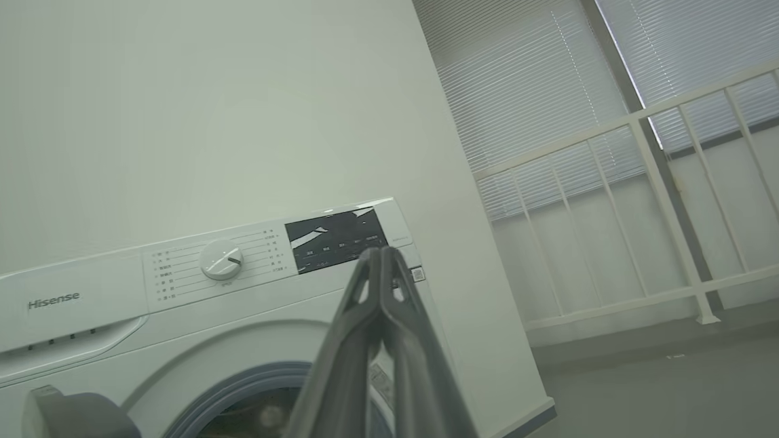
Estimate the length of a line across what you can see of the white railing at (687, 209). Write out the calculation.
True size ≈ 92.3 cm
Edges: (649, 106), (717, 288)
Size in the image = √((717 - 649)² + (288 - 106)²) = 194 px
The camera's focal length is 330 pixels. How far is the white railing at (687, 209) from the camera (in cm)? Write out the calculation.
Distance = focal length · true size / size in the image = 330 · 92.3 / 194 = 157.0 cm
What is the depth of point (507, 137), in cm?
184.3
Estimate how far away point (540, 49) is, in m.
1.73
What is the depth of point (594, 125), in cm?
166.8
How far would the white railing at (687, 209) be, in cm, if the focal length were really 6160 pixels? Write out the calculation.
Distance = focal length · true size / size in the image = 6160 · 92.3 / 194 = 2930.8 cm
